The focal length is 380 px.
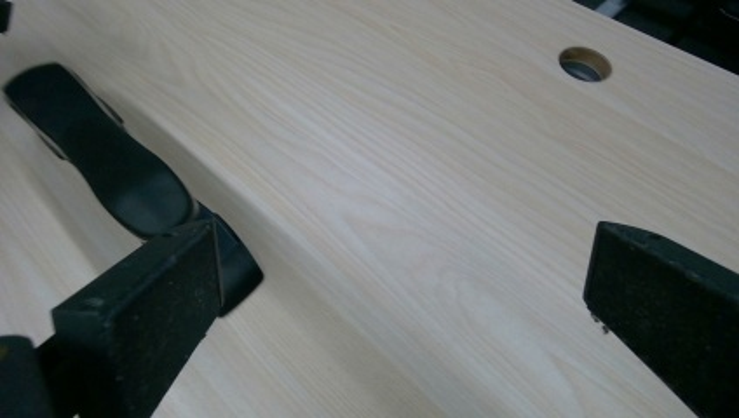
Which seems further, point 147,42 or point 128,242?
point 147,42

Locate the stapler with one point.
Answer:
(112,175)

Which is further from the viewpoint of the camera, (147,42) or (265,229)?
(147,42)

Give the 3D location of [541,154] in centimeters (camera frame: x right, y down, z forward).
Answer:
(13.9, -4.4, 30.6)

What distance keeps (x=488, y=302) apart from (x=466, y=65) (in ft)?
0.738

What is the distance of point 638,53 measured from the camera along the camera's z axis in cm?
36.9

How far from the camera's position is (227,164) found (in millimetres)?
296

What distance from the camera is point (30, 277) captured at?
0.820ft

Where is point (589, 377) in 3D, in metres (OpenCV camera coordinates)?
(0.132, 0.101, 0.224)

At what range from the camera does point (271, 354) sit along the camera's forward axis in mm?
228

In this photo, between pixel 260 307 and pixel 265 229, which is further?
pixel 265 229

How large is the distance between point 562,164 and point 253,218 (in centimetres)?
24.2

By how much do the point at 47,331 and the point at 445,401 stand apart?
246 mm

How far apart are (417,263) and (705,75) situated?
13.41 inches

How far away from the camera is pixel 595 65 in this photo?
1.179 feet

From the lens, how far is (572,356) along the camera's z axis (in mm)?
230

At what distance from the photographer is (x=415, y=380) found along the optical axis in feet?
0.728

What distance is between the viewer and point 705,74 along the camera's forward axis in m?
0.356
